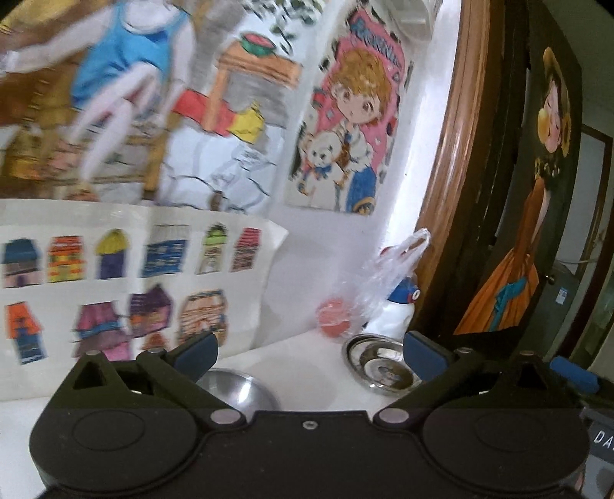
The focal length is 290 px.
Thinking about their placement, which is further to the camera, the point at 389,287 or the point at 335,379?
the point at 389,287

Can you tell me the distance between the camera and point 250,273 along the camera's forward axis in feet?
1.33

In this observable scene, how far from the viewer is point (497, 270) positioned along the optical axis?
836mm

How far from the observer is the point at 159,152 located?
243 millimetres

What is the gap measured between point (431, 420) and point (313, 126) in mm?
397

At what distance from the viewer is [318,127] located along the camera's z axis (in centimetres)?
38.3

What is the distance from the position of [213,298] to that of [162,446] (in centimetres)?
34.0

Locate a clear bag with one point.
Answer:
(368, 295)

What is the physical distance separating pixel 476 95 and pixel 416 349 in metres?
0.62

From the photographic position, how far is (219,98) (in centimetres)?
26.2

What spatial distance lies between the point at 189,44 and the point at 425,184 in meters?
0.54

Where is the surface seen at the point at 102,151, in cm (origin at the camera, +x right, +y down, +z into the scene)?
(-19.1, -10.4, 19.8)

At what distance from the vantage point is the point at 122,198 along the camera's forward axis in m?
0.23

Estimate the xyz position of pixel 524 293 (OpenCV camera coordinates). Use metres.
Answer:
(0.956, 0.126, 1.014)

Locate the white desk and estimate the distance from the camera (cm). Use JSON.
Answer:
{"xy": [307, 357], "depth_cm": 47.8}

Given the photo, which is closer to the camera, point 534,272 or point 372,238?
point 372,238

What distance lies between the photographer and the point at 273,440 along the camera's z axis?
5.3cm

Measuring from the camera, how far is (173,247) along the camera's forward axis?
0.984 feet

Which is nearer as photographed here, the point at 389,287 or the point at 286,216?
the point at 286,216
